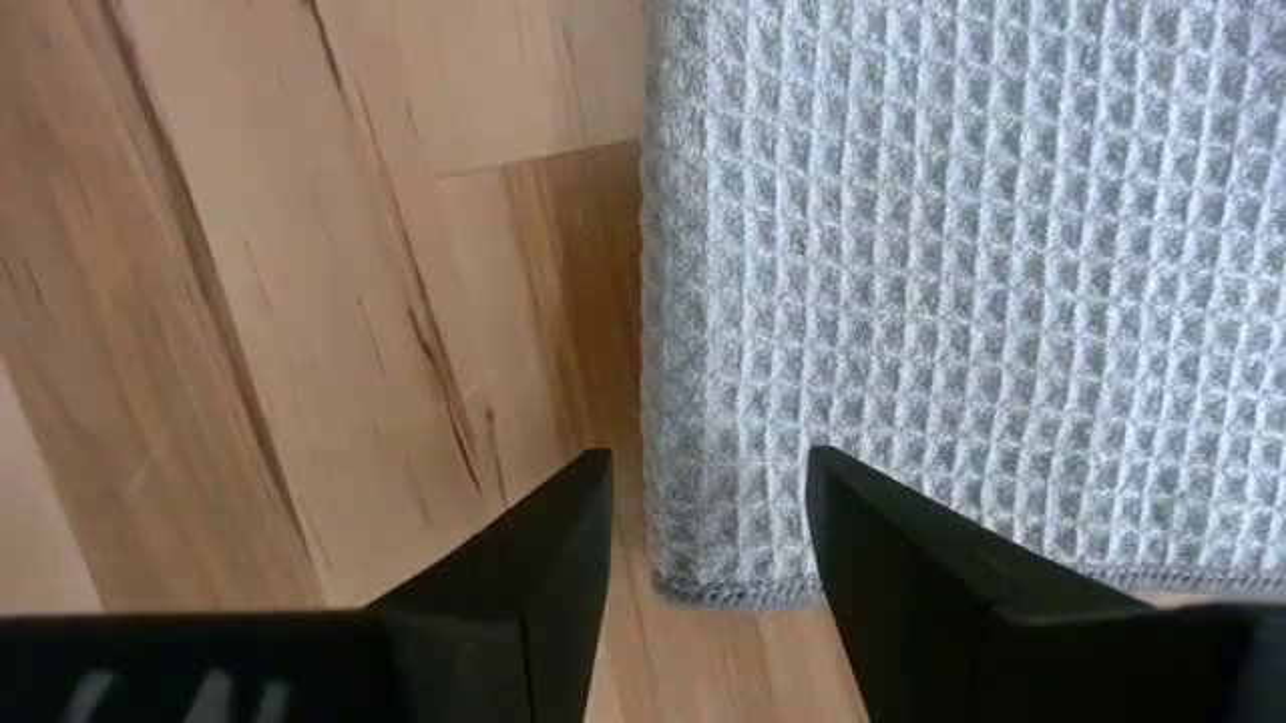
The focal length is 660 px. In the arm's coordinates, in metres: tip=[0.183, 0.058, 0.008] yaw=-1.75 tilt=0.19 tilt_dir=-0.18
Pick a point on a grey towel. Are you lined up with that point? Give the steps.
Grey towel: pixel (967, 179)
Spot straight below the gripper: (708, 446)
Gap right in the image ≈ 0.050 m
Gap up in the image ≈ 0.051 m
Image right, in the arm's axes = (cos(yaw), sin(yaw)) = (cos(-1.75), sin(-1.75)) = (-0.178, -0.984)
Image up, in the arm's axes = (-sin(yaw), cos(yaw)) = (0.984, -0.178)
Move = gap right × image right + gap up × image up = 0.050 × (-0.178, -0.984) + 0.051 × (0.984, -0.178) = (0.041, -0.058) m
Target = tip + move = (0.183, 0.058) + (0.041, -0.058) = (0.224, 0.000) m
Distance to move = √(0.041² + (-0.058)²) = 0.071 m
Lined up (within 0.02 m)? 0.071 ≥ 0.02, so no
